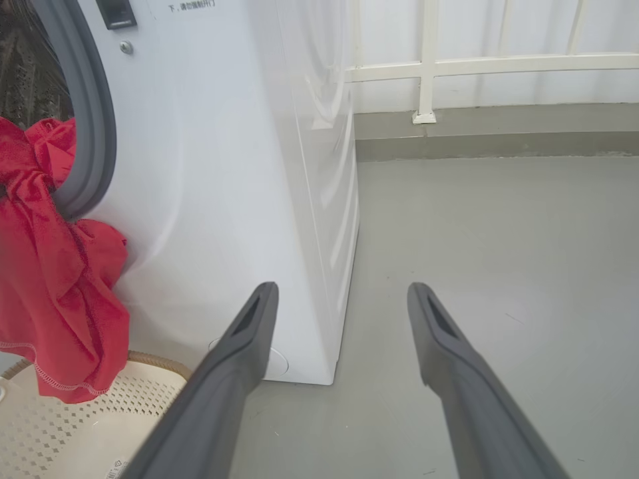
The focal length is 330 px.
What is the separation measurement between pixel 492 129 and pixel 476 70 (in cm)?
17.8

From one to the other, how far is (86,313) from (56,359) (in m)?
0.052

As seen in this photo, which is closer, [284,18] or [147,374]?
[284,18]

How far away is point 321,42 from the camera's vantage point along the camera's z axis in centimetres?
35.9

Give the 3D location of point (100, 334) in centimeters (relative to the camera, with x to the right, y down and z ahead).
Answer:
(-24.3, 10.5, 35.9)

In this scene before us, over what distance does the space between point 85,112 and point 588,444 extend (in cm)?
62.7

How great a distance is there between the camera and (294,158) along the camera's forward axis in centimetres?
27.1

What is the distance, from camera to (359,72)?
101.7 centimetres

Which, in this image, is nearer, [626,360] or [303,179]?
[303,179]

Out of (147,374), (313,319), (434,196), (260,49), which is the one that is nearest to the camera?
(260,49)

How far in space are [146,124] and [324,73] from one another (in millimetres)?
207

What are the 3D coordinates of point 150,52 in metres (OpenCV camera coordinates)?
(-0.114, -0.126, 0.230)

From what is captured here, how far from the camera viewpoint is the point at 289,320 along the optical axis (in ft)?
1.175

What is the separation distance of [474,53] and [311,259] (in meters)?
0.993

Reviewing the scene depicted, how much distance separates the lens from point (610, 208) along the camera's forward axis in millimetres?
704

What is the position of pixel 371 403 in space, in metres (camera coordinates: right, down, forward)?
(0.072, 0.231, 0.439)

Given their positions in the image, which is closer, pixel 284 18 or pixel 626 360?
pixel 284 18

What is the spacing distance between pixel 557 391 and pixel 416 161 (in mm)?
756

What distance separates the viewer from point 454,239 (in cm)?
69.8

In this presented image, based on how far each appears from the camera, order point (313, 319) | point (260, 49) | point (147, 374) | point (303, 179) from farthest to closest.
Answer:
point (147, 374), point (313, 319), point (303, 179), point (260, 49)

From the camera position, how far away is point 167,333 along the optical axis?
41.7 centimetres

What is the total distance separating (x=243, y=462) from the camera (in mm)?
398

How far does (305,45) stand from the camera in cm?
30.1
